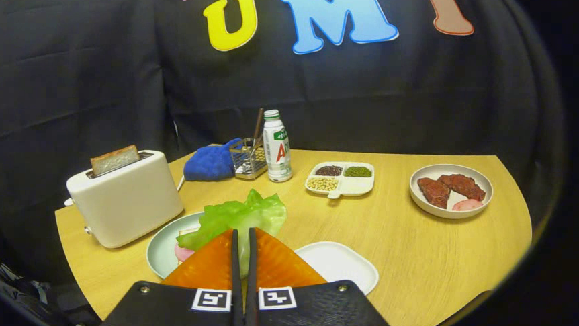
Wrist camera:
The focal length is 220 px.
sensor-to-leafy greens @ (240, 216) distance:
16.4 cm
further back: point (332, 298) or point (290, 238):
point (290, 238)
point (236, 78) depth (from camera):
81.3 cm
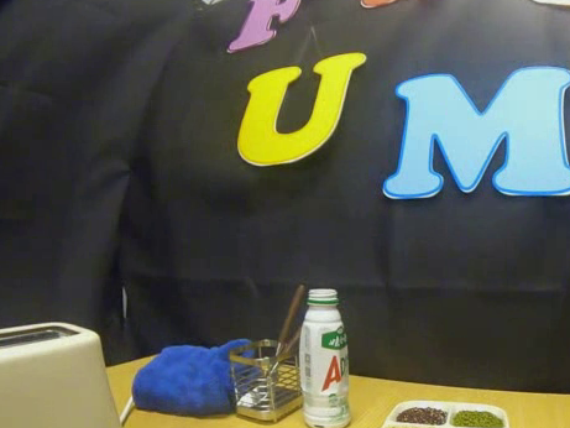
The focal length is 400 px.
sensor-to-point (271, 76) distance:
102.1 cm
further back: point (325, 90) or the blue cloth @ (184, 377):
point (325, 90)
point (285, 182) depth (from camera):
88.4 cm
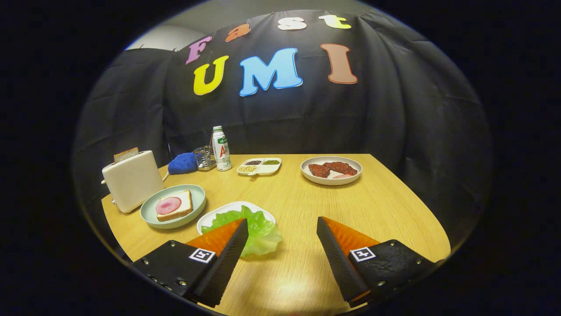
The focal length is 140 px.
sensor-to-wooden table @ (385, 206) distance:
24.2 cm
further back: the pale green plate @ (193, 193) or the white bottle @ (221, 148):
the white bottle
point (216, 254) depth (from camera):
7.0 cm
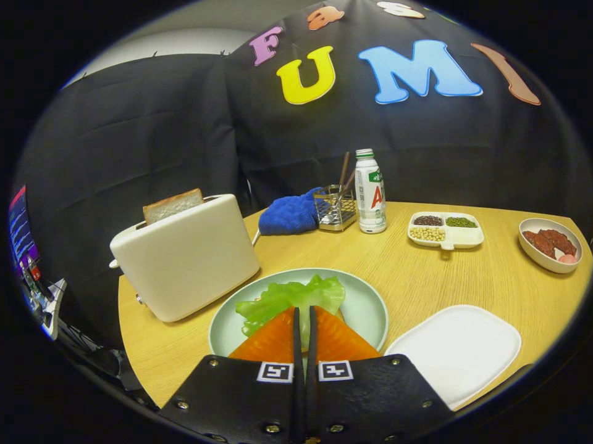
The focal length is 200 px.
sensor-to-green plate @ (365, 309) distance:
19.9 cm
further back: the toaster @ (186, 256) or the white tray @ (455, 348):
the toaster
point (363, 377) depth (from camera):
5.0 cm
